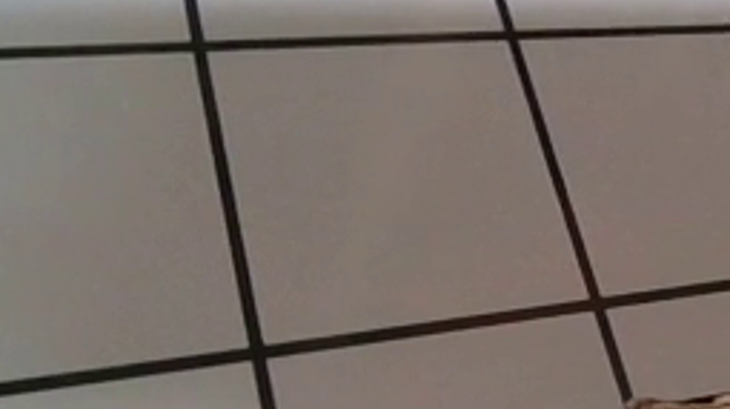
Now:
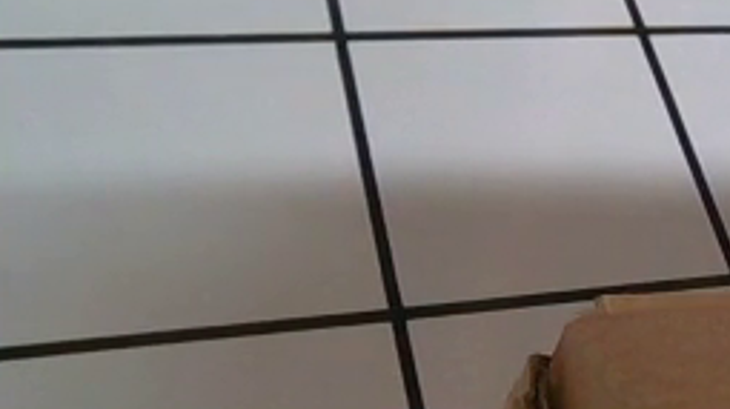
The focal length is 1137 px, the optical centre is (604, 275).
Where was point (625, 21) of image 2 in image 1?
[495, 24]
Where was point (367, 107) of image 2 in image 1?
[228, 126]
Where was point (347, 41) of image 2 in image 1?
[207, 51]
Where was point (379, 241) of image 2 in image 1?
[239, 274]
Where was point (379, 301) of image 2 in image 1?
[239, 339]
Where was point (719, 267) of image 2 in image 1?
[580, 293]
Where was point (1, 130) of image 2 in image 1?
out of view
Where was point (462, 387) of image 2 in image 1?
out of view
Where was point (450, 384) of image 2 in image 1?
out of view
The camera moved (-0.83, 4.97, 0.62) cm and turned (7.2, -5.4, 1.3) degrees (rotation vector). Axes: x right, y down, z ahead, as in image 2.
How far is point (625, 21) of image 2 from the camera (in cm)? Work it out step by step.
Same point in image 1: (495, 24)
Lens distortion: small
With the camera's turn undone = (495, 24) rotated by (-7.2, 5.4, -1.3) degrees = (600, 173)
Shift in y = 173 − 21 = 152 px
Pixels from centre = 173 − 275 = -102 px
Depth = (focal length × move down − pixels from centre × move ahead) ÷ shift = (1137 × 4.97 − (-102) × 0.62) ÷ 152 = (5650.89 − (-63.24)) ÷ 152 = 5714.13 ÷ 152 = 37.6 cm
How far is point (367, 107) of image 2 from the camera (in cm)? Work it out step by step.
Same point in image 1: (228, 126)
Lens distortion: small
With the camera's turn undone = (228, 126) rotated by (-7.2, 5.4, -1.3) degrees = (345, 279)
Shift in y = 279 − 107 = 172 px
Pixels from centre = 279 − 275 = 4 px
Depth = (focal length × move down − pixels from centre × move ahead) ÷ shift = (1137 × 4.97 − 4 × 0.62) ÷ 172 = (5650.89 − 2.48) ÷ 172 = 5648.41 ÷ 172 = 32.8 cm
